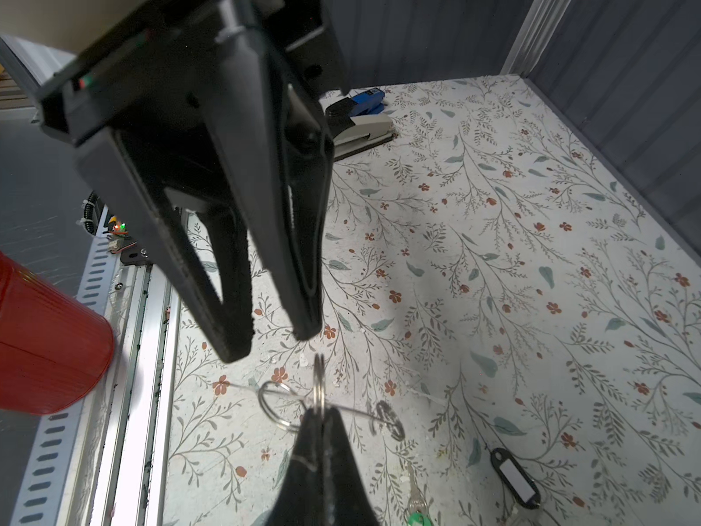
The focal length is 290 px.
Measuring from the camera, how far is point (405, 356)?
0.353 meters

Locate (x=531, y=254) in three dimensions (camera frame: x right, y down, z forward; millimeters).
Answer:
(254, -13, 445)

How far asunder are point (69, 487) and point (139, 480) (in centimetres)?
6.3

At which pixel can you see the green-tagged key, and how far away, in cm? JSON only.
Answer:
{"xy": [415, 501], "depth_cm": 28.5}

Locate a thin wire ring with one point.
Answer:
(263, 403)

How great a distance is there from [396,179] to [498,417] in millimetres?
339

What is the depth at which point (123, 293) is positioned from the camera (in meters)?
0.351

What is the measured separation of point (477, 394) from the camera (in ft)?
1.116

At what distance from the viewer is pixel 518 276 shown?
0.423m

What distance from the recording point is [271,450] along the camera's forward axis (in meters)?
0.291

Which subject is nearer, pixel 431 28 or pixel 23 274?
pixel 23 274

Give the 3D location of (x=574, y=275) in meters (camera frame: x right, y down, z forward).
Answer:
(0.301, 0.015, 0.433)

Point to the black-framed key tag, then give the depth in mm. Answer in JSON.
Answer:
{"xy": [516, 478], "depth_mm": 302}

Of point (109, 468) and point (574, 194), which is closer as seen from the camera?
point (109, 468)

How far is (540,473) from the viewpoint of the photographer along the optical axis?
0.310 metres

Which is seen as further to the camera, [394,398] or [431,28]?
[431,28]

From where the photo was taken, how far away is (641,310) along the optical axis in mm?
414

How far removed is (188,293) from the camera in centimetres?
9.1

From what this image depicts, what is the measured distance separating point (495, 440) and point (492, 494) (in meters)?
0.043
